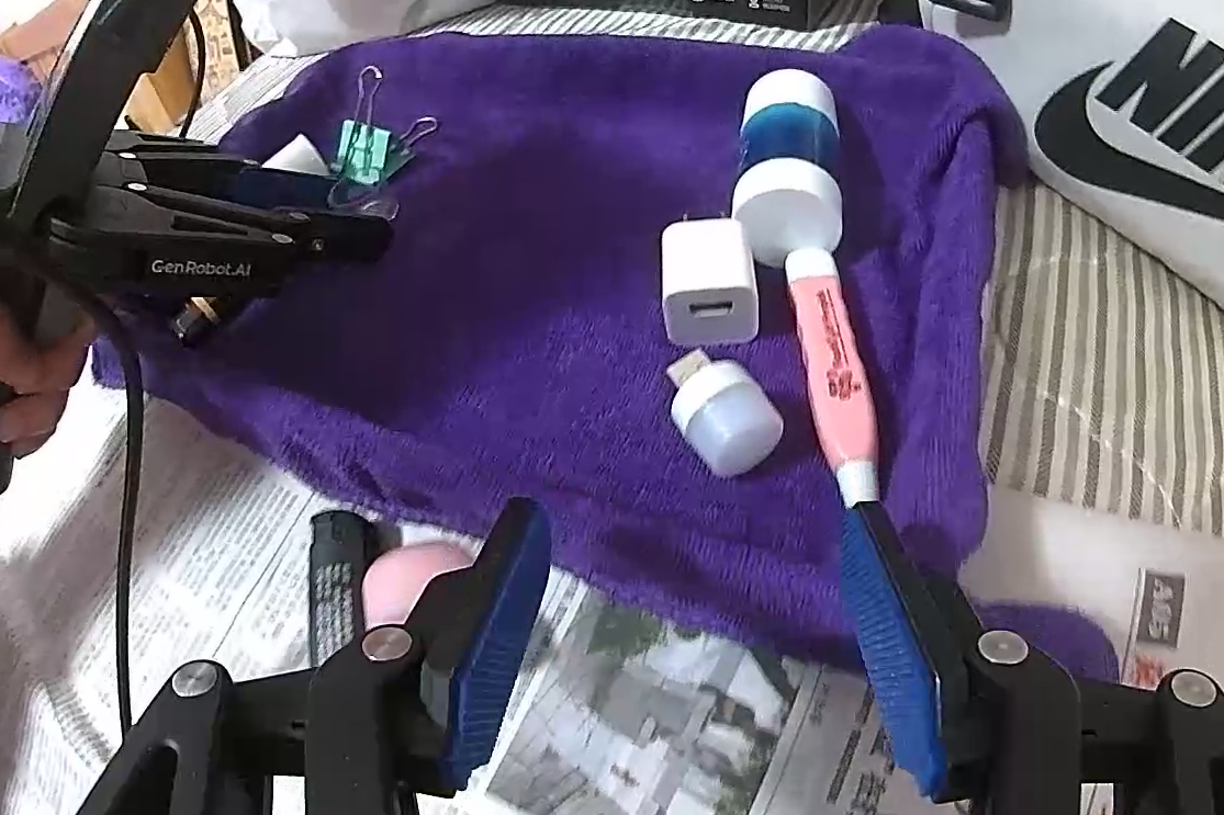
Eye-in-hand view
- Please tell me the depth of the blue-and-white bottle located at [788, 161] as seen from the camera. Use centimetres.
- Close to 20.4 centimetres.
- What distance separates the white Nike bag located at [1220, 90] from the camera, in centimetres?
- That's 15.5 centimetres.
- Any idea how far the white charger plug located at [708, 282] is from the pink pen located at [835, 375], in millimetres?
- I get 44 millimetres.
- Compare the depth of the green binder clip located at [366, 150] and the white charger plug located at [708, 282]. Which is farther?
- The green binder clip sits farther back.
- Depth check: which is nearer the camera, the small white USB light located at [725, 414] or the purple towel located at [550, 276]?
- The small white USB light is in front.
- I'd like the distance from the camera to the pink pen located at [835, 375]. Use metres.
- About 0.181 metres.
